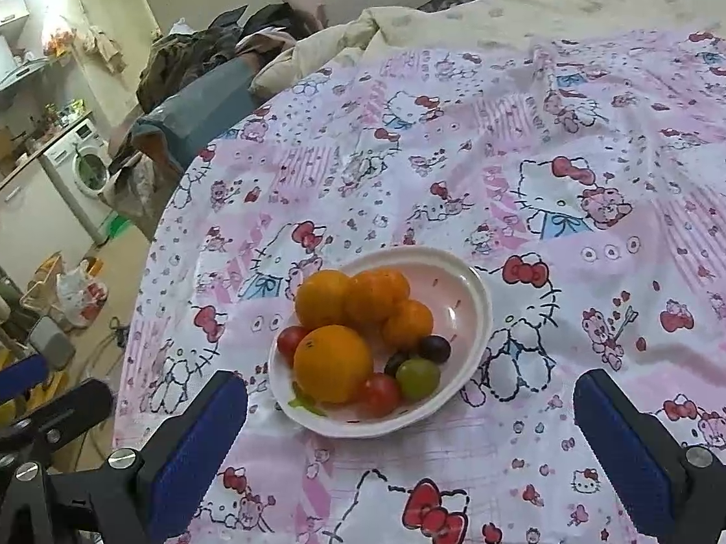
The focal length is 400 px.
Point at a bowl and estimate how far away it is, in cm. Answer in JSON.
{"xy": [465, 294], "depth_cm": 33.4}
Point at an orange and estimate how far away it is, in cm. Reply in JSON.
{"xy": [332, 362], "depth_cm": 28.5}
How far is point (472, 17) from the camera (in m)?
1.080
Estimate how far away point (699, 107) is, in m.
0.429
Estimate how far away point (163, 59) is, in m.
0.776
